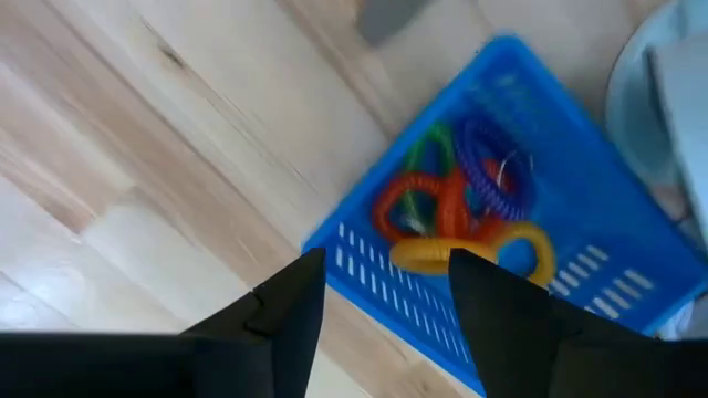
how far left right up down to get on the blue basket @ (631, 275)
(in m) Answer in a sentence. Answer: The move is 0.132 metres right and 0.046 metres down.
